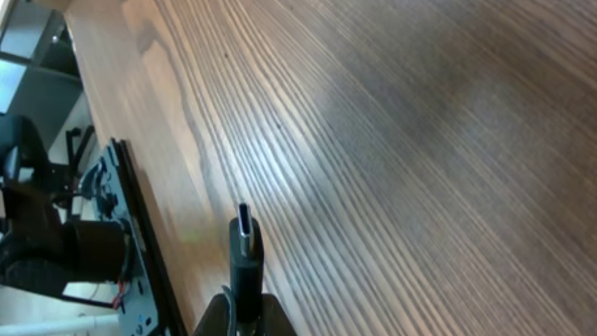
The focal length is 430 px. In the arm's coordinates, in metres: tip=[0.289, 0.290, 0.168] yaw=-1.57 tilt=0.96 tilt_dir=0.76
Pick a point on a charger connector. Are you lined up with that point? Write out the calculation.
Charger connector: pixel (244, 246)
Going straight down, the gripper lands at: (487, 278)
Error right in the picture ≈ 0.005 m (measured parallel to the ground, though from here the point appears left of the landing spot)
Error up in the picture ≈ 0.015 m
Picture right, in the arm's axes = (cos(yaw), sin(yaw)) = (cos(-1.57), sin(-1.57)) = (0.001, -1.000)
Picture up, in the arm's axes = (-sin(yaw), cos(yaw)) = (1.000, 0.001)
Move = error right · picture right + error up · picture up = 0.005 · (0.001, -1.000) + 0.015 · (1.000, 0.001) = (0.015, -0.005) m
Target = tip + move = (0.289, 0.290) + (0.015, -0.005) = (0.304, 0.285) m
Length of the move = √(0.015² + (-0.005)²) = 0.016 m
Lined up (within 0.02 m)? 0.016 < 0.02, so yes
